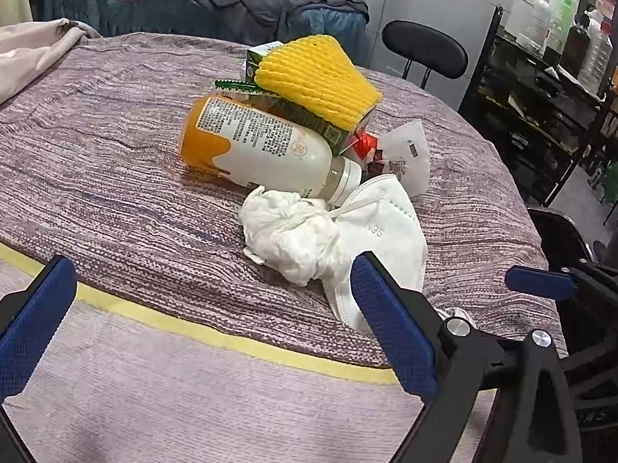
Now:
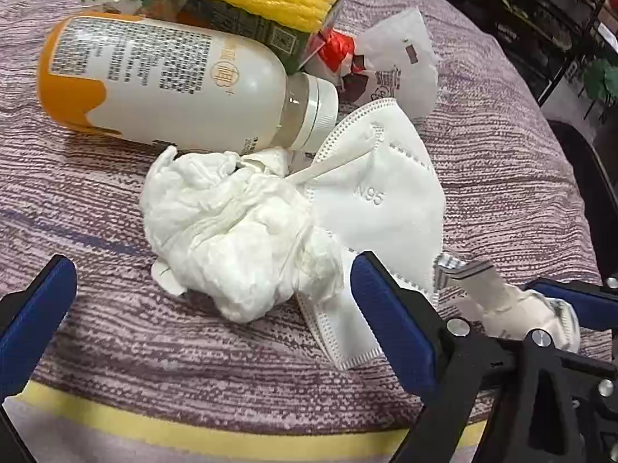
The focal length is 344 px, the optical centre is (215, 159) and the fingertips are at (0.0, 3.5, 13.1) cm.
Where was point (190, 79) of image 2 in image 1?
[280, 148]
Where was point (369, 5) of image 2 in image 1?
[394, 115]
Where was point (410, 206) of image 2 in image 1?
[400, 241]
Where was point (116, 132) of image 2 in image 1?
[227, 173]
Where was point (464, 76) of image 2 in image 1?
[455, 169]
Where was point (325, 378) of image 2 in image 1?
[339, 326]
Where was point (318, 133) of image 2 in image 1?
[346, 193]
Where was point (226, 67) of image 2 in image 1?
[300, 145]
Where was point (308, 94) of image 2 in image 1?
[344, 169]
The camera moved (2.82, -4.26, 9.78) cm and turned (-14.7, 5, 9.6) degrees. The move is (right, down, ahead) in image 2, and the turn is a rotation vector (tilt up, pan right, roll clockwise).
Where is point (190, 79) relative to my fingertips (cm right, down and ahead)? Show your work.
In image 1: (280, 148)
Lens distortion: small
Corrected for the turn = (280, 148) rotated by (14.7, -5, -9.6) degrees = (241, 49)
Parallax in x = 241 - 190 = 51 px
Pixels from centre = 241 - 215 = 26 px
Depth = (focal length × move right - pixels from centre × move ahead) / parallax = (344 × 2.82 - 26 × 9.78) / 51 = (970.08 - 254.28) / 51 = 715.8 / 51 = 14.0 cm
Right of the camera = (x - centre x) × depth / focal length = (190 - 215) × 14.0 / 344 = -1.0 cm
Down from the camera = (y - centre y) × depth / focal length = (79 - 159) × 14.0 / 344 = -3.3 cm
Offset = (right, down, depth) - fingertips = (-1.0, -3.3, 14.0) - (0.0, 3.5, 13.1) = (-1.0, -6.8, 0.9) cm
Is that point where the fingertips would close? no
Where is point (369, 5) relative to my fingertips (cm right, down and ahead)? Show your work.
In image 1: (394, 115)
Lens distortion: too large to triangulate
Depth by eye ≈ 25.5 cm
Right of the camera ≈ 13.3 cm
Down from the camera ≈ -13.4 cm
Offset = (right, down, depth) - fingertips = (13.3, -13.4, 25.5) - (0.0, 3.5, 13.1) = (13.3, -16.9, 12.4) cm
Is that point where the fingertips would close? no
